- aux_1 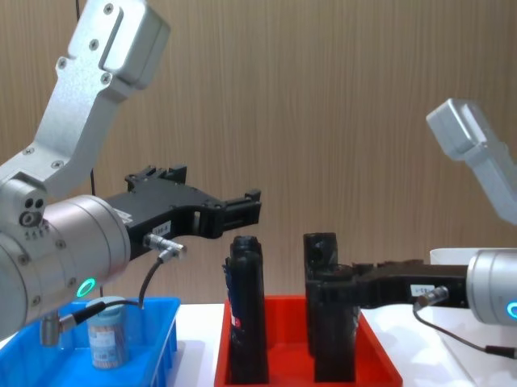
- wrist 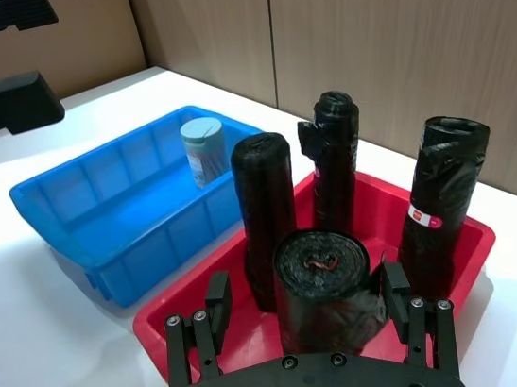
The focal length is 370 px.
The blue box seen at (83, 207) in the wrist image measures 24.4 cm across.
